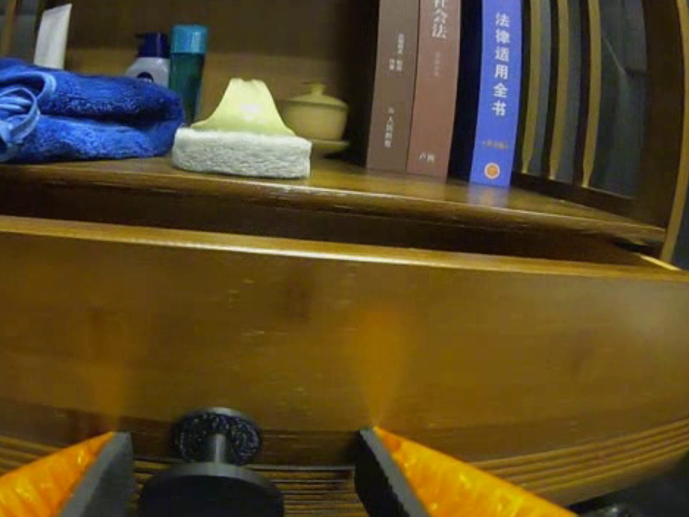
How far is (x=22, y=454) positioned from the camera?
0.396ft

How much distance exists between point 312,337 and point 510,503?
0.08 m

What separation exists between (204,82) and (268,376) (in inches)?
19.14

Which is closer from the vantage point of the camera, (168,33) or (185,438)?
(185,438)

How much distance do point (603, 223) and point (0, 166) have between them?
33.0cm

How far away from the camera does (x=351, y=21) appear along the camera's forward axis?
0.52 m

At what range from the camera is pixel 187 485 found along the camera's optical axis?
4.19 inches

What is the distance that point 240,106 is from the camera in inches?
9.16

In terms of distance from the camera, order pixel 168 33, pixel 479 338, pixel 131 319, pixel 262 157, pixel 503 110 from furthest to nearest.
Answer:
1. pixel 168 33
2. pixel 503 110
3. pixel 262 157
4. pixel 479 338
5. pixel 131 319

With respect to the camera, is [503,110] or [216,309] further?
[503,110]

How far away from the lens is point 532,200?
319 mm

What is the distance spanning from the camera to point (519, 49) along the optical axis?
0.38 meters

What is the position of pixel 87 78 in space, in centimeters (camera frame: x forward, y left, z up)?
(25.0, 15.6, 13.1)

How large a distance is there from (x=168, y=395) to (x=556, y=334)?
0.417 ft

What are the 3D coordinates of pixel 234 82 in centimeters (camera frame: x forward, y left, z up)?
(24.3, 5.7, 11.1)

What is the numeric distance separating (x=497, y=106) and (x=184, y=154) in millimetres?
291

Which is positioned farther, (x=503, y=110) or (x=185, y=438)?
(x=503, y=110)

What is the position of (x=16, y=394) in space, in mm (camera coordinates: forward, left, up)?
(117, 98, -50)

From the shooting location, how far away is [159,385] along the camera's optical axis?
0.13m

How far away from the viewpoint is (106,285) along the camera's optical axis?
11.7 centimetres

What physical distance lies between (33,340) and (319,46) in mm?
517

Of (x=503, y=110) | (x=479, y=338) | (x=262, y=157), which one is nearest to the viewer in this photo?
(x=479, y=338)

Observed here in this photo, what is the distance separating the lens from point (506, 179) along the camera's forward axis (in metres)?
0.41
